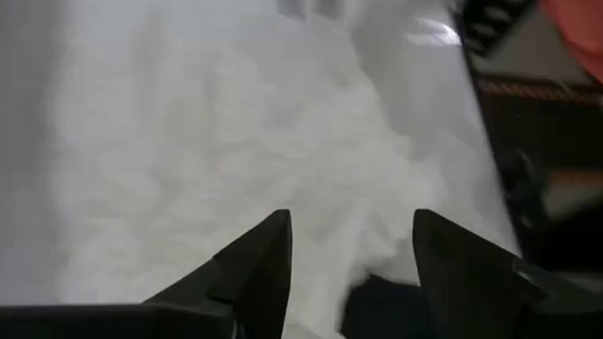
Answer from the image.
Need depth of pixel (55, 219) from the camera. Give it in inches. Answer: 13.4 inches
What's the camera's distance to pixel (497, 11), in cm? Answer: 70.8 centimetres
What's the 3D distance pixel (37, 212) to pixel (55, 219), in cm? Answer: 1.9 centimetres
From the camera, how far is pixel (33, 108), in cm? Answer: 38.5 centimetres
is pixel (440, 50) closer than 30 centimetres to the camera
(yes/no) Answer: No
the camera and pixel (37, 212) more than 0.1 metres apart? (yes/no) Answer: Yes
